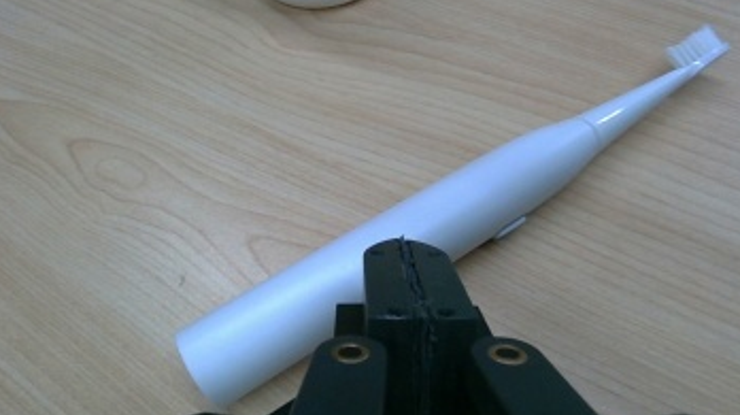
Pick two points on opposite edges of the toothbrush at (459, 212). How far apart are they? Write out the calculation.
Actual span ≈ 2.5 cm
Opposite edges: (440, 181), (480, 246)
Span in pixels = √((480 - 440)² + (246 - 181)²) = 76 px
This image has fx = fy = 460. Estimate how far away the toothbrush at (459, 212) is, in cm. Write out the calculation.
Depth = focal length × actual span / span in pixels = 460 × 2.5 / 76 = 15.1 cm
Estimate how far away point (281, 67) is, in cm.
21.1
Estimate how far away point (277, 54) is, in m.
0.216
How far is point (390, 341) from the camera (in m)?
0.078
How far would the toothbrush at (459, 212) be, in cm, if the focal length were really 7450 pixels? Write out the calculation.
Depth = focal length × actual span / span in pixels = 7450 × 2.5 / 76 = 245.1 cm
